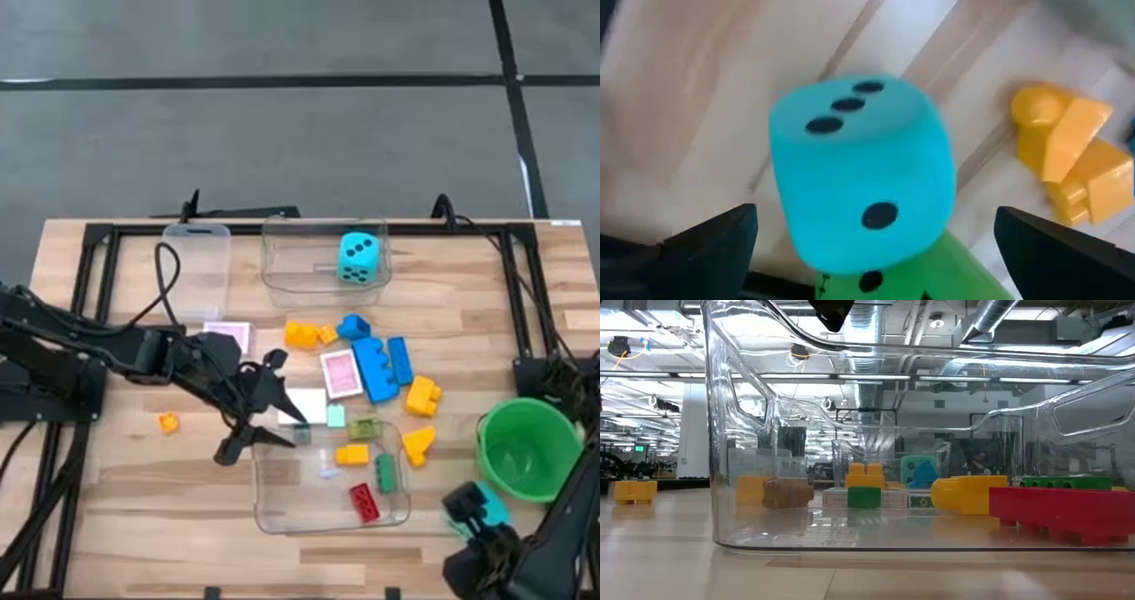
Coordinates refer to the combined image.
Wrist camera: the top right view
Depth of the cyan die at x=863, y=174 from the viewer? It's about 5.1 in away.
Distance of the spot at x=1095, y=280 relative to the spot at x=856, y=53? Somewhere around 6.1 in.
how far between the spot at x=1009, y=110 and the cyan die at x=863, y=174 My estimate is 6.2 in.
